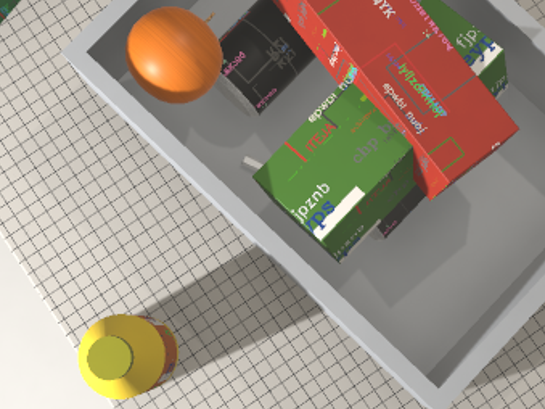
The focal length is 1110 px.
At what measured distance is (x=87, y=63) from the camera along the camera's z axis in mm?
821

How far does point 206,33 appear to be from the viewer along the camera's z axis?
2.718 feet

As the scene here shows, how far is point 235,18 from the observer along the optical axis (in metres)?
0.94

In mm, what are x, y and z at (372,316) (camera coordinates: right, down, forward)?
(82, 92, 911)

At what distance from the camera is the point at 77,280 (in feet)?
3.03

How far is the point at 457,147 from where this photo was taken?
31.03 inches

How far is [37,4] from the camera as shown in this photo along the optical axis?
3.119ft

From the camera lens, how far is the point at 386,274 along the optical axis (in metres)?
0.92

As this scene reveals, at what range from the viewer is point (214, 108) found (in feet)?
3.06

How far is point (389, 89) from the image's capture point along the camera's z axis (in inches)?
31.22
